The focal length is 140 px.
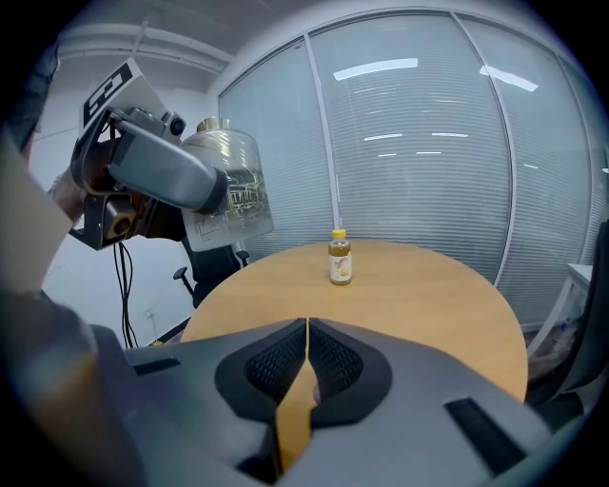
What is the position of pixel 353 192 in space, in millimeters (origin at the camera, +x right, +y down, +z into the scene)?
(279, -316, 805)

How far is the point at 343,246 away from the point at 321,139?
76.9cm

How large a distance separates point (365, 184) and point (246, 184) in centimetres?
83.6

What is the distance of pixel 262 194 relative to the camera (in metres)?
0.091

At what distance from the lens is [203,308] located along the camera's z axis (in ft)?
1.260

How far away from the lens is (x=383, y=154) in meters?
0.653

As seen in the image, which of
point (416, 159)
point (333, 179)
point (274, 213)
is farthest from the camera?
point (274, 213)

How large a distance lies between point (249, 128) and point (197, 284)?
1451 millimetres

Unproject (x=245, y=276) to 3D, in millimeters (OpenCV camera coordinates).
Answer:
(-266, 133, 588)

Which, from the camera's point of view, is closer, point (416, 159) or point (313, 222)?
point (416, 159)

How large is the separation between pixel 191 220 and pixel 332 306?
35.9cm

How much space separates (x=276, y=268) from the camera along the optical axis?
2.048 ft

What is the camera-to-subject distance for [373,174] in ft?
2.356

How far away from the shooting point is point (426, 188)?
603 mm

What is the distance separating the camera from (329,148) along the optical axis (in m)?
0.769

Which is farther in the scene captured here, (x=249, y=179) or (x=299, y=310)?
(x=299, y=310)

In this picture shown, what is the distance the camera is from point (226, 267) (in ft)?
4.431
